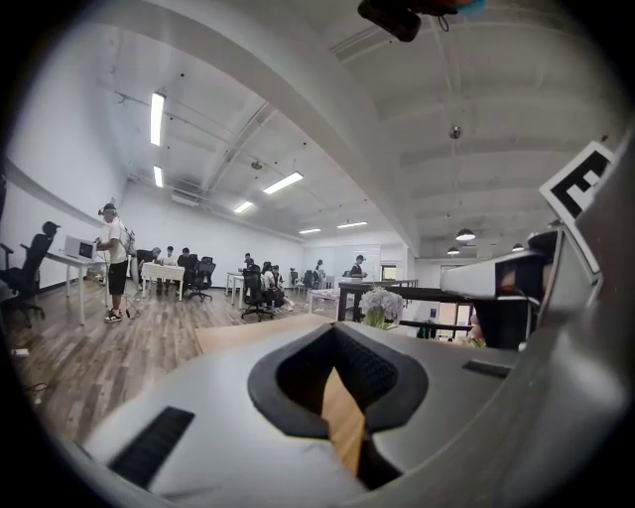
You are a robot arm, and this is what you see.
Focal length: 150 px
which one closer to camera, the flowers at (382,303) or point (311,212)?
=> the flowers at (382,303)
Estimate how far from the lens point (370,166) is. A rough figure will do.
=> about 1.4 meters
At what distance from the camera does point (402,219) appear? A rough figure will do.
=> about 2.7 meters
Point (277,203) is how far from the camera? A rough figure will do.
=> about 5.1 meters
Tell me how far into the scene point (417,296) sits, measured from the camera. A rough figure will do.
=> about 0.8 meters
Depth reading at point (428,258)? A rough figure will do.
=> about 6.1 meters
